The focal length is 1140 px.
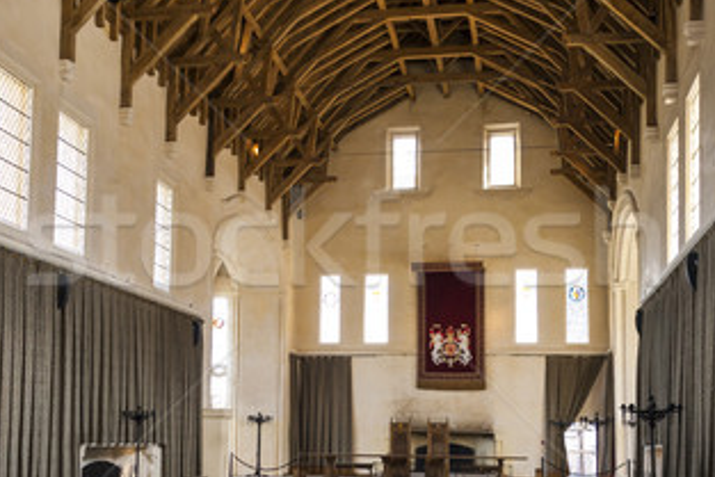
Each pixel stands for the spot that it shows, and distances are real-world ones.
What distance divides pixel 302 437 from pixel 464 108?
31.1ft

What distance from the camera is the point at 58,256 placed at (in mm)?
15790

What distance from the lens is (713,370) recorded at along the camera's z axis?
12.3 metres

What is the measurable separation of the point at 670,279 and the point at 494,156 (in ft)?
43.2

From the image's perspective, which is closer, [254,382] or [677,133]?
[677,133]

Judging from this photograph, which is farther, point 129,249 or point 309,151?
point 309,151

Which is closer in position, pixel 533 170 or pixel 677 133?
pixel 677 133

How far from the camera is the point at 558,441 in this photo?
2822cm

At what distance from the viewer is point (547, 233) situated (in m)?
29.1

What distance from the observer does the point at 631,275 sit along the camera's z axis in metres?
26.5

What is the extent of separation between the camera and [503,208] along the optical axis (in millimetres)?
29272

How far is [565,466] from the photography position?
25.6 metres

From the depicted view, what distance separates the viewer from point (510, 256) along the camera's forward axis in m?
29.1

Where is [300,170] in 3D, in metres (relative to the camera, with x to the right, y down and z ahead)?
(-1.36, -1.63, 27.06)

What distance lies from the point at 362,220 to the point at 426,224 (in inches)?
66.7

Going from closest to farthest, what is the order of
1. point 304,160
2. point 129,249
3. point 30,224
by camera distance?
point 30,224 → point 129,249 → point 304,160

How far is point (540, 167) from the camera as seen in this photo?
95.7 feet

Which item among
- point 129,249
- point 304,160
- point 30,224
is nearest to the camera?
point 30,224

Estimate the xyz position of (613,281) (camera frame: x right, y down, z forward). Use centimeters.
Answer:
(604, 103, 2691)

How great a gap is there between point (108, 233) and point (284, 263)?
35.9 ft

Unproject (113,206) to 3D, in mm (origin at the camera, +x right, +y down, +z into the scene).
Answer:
(-3899, -510, 18060)

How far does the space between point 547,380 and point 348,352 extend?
16.8 feet

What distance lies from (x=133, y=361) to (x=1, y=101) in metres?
5.86
